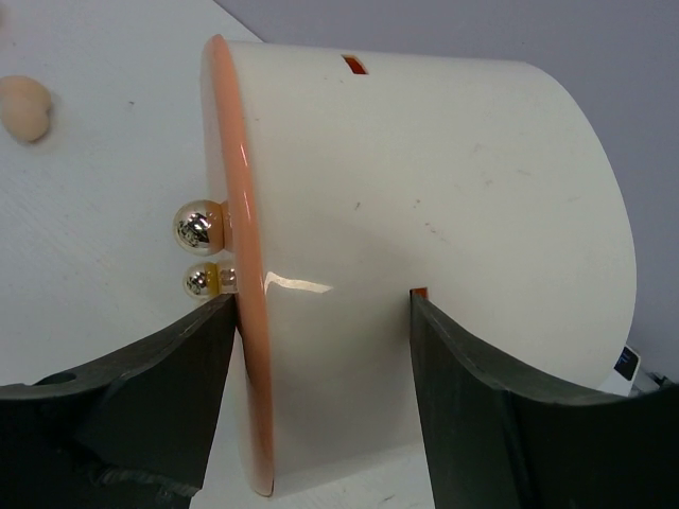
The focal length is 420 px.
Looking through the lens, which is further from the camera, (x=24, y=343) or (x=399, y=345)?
(x=24, y=343)

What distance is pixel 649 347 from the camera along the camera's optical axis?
45.3 cm

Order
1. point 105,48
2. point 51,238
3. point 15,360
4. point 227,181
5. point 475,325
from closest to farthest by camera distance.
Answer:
1. point 227,181
2. point 475,325
3. point 15,360
4. point 51,238
5. point 105,48

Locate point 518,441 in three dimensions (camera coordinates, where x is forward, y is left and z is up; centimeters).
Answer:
(6.0, -2.6, -2.7)

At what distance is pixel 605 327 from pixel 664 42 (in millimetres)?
211

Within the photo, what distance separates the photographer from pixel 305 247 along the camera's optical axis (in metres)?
0.131

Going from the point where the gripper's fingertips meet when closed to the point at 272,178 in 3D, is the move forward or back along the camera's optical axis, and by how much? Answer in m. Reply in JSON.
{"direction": "back", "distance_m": 0.019}

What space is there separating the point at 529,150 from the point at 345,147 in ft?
0.263

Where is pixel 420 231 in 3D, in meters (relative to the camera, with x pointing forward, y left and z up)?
(0.144, -0.028, 0.010)

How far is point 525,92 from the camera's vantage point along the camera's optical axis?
0.597 ft

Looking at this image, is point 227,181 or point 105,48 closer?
point 227,181

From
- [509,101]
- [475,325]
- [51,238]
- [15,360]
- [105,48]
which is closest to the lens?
[475,325]

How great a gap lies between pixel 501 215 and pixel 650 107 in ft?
0.757

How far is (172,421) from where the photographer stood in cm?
9.2

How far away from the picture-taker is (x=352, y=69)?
161mm

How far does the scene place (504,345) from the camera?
0.520 ft

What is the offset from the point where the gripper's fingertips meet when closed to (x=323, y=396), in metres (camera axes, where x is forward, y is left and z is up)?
(-0.011, -0.001, -0.029)

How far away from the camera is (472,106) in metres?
0.168

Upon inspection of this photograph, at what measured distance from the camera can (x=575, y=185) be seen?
0.562ft

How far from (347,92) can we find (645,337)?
0.466m

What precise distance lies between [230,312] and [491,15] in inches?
12.25

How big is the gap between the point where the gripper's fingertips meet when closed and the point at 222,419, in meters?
0.235

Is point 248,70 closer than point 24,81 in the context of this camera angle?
Yes

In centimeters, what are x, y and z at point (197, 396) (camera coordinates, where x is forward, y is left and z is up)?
(10.9, 3.7, -3.6)

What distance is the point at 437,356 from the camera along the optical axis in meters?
0.108

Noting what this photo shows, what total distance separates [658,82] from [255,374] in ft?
1.069

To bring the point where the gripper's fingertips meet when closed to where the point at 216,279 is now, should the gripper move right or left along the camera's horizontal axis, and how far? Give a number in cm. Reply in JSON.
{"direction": "left", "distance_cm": 3.8}
